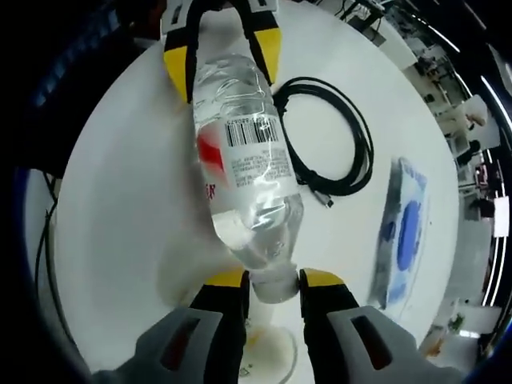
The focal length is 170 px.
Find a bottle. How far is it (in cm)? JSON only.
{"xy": [251, 190], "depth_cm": 8.0}
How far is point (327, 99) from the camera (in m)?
0.170
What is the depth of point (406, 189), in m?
0.184
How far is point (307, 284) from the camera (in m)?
0.086
